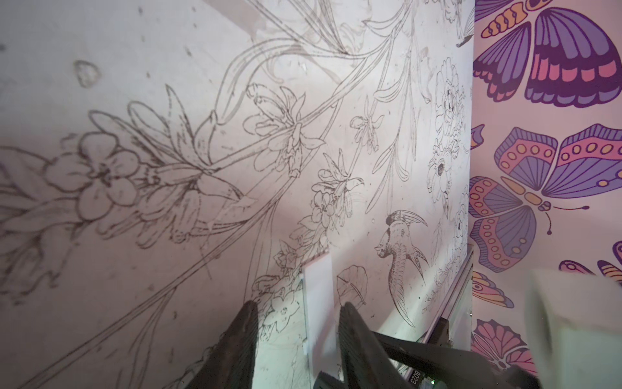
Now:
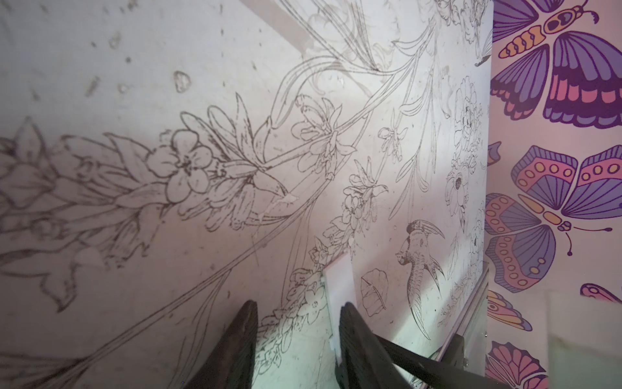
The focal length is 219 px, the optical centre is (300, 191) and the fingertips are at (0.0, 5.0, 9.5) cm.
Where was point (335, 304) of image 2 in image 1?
[312, 307]
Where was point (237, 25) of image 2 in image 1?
[161, 3]
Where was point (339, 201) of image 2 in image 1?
[307, 199]
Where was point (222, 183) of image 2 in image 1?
[155, 192]
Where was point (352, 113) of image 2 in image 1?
[318, 103]
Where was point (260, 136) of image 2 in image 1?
[202, 134]
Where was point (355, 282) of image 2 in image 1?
[333, 281]
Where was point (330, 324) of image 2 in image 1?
[305, 328]
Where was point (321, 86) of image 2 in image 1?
[278, 73]
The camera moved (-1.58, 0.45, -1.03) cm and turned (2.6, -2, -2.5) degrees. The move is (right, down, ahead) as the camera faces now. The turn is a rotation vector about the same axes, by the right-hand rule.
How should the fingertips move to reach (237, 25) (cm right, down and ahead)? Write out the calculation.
Match in image 1: (161, 3)
Lens distortion: small
Without the rotation = (161, 3) rotated by (-2.6, 2, 2.5) degrees = (184, 18)
Shift in x = 184 - 237 = -53 px
Pixels from centre = 184 - 300 = -116 px
Depth = (focal length · move right - pixels from centre · move ahead) / shift = (219 · (-1.58) - (-116) · (-1.03)) / (-53) = (-346.02 - 119.48) / (-53) = -465.5 / (-53) = 8.8 cm
Right of the camera ≈ -2.5 cm
Down from the camera ≈ -6.2 cm
From the fingertips = (right, down, depth) - fingertips = (-2.5, -6.2, 8.8) - (0.0, 5.0, 9.5) = (-2.5, -11.2, -0.7) cm
Would the fingertips close on that exact spot? no
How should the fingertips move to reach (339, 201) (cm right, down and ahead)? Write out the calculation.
Match in image 1: (307, 199)
Lens distortion: small
Without the rotation = (307, 199) rotated by (-2.6, 2, 2.5) degrees = (314, 209)
Shift in x = 314 - 339 = -25 px
Pixels from centre = 314 - 300 = 14 px
Depth = (focal length · move right - pixels from centre · move ahead) / shift = (219 · (-1.58) - 14 · (-1.03)) / (-25) = (-346.02 - (-14.42)) / (-25) = -331.6 / (-25) = 13.3 cm
Right of the camera = (x - centre x) · depth / focal length = (339 - 300) · 13.3 / 219 = 2.4 cm
Down from the camera = (y - centre y) · depth / focal length = (201 - 191) · 13.3 / 219 = 0.6 cm
From the fingertips = (right, down, depth) - fingertips = (2.4, 0.6, 13.3) - (0.0, 5.0, 9.5) = (2.4, -4.4, 3.8) cm
Would the fingertips close on that exact spot? no
